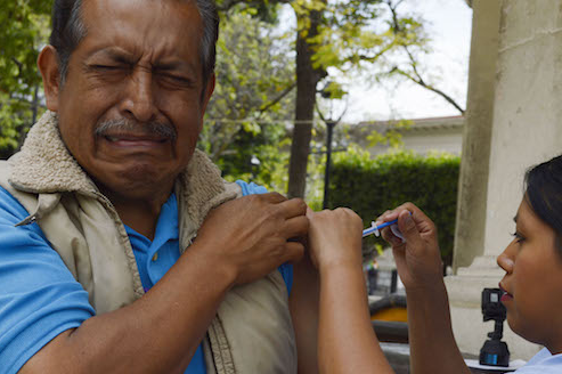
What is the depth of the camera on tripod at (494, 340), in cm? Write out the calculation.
Edge pixels: (497, 287), (493, 366)
Physical size ~ 26.5 cm
Apparent size = sqrt((497 - 493)**2 + (366 - 287)**2) = 79 px
Focal length ~ 810 px
Depth = focal length * physical size / apparent size = 810 * 26.5 / 79 = 271.7 cm
